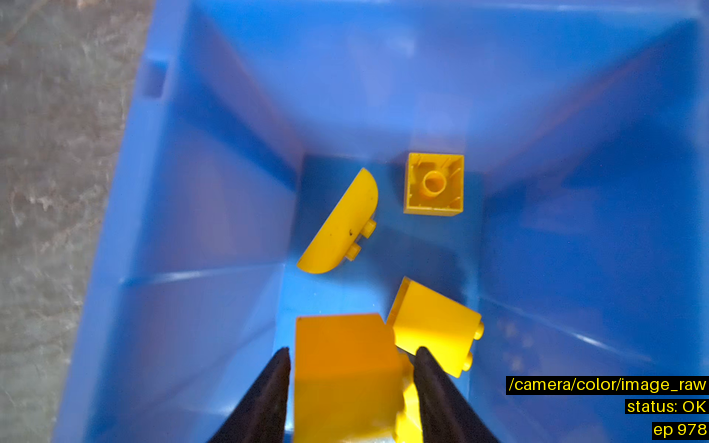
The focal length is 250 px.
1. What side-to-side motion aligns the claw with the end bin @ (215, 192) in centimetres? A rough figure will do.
left: 5
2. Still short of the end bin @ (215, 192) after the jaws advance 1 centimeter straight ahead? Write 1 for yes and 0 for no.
1
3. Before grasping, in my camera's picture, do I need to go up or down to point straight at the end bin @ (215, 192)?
up
